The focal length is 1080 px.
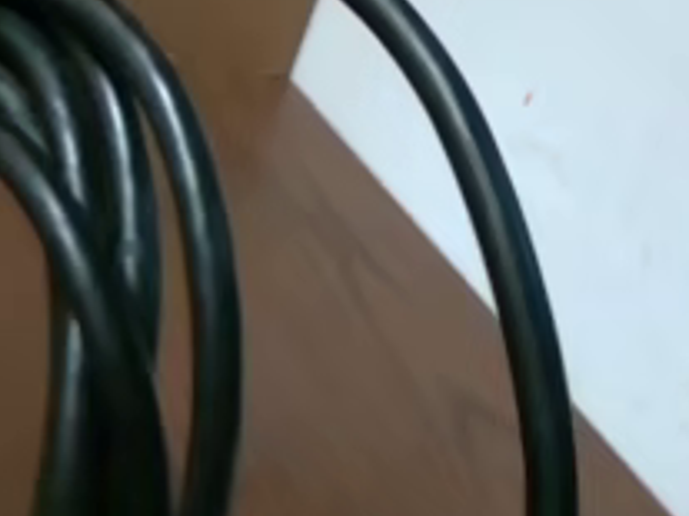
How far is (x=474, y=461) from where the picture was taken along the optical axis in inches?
29.14

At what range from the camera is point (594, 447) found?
797 mm

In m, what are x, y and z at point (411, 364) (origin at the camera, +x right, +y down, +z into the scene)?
(0.052, 0.078, 0.813)

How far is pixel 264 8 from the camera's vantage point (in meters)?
1.14

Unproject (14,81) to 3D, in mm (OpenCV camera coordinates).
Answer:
(-43, -23, 146)

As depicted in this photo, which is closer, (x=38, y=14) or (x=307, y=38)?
(x=38, y=14)

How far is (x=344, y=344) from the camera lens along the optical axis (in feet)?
2.64

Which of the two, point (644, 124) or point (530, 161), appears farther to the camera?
point (530, 161)

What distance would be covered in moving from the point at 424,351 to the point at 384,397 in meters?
0.08

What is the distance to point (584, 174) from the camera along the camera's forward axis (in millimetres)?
831

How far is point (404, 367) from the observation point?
805 millimetres

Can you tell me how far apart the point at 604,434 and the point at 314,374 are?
0.747 ft

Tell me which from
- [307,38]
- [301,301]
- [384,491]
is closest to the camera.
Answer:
[384,491]

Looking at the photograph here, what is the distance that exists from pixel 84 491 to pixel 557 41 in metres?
0.79

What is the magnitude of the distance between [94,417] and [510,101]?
0.81 meters

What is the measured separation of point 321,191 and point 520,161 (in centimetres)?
19.8

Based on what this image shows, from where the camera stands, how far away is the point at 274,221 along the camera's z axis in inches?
36.45

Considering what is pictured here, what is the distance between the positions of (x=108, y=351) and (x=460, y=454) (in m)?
0.64

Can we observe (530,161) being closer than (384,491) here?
No

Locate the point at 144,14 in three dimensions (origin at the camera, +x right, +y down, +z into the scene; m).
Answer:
(-0.197, -0.244, 1.088)

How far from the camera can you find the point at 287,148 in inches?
41.20

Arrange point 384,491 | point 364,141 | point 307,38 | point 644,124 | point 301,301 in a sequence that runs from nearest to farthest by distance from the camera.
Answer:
point 384,491 < point 644,124 < point 301,301 < point 364,141 < point 307,38

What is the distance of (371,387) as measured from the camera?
773 mm
